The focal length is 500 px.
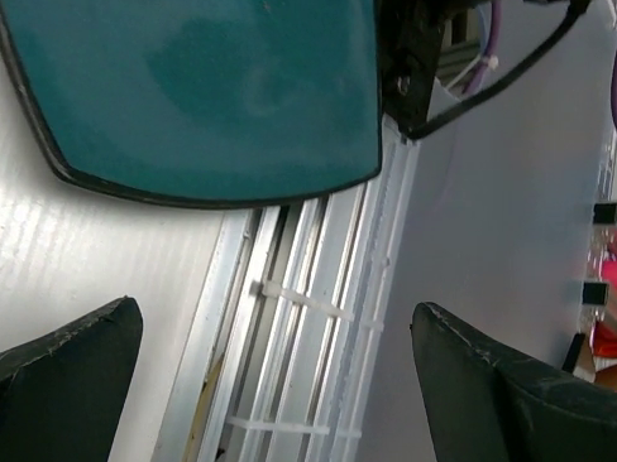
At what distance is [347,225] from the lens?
28.7 cm

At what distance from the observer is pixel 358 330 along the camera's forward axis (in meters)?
0.29

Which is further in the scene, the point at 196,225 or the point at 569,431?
the point at 196,225

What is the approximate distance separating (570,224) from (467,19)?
1.057ft

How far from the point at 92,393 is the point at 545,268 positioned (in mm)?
518

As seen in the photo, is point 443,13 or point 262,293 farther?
point 443,13

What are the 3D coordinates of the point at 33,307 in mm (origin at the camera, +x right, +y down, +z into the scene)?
(-92, 26, 161)

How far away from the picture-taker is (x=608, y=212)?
2.152ft

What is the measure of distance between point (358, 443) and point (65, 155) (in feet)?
0.77

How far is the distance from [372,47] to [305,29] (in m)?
0.05

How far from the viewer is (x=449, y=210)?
374 mm

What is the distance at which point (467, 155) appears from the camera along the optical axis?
0.40m

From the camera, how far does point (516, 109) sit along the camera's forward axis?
46.6 centimetres

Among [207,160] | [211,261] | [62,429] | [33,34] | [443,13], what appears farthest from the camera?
[443,13]

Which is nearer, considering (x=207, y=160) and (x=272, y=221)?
(x=207, y=160)

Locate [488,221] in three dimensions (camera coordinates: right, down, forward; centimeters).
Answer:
(15.2, -0.8, 42.5)

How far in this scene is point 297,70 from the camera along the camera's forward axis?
0.756ft

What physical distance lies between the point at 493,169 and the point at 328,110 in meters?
0.24

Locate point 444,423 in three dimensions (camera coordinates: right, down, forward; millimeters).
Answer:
(32, 46, 116)

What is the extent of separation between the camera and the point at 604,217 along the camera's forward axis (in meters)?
0.66

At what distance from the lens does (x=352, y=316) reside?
0.944 feet

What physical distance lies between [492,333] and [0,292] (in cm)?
38.9

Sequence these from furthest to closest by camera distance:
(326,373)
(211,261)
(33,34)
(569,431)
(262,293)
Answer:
(326,373) → (262,293) → (211,261) → (33,34) → (569,431)
